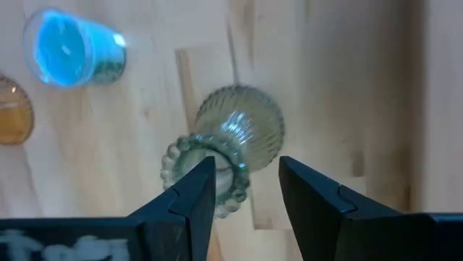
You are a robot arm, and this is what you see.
side offset from the fingertips to the low round yellow holder located at (x=17, y=112):
left by 21 cm
the low round yellow holder located at (x=17, y=112) ahead of fingertips along the approach axis:
11 cm
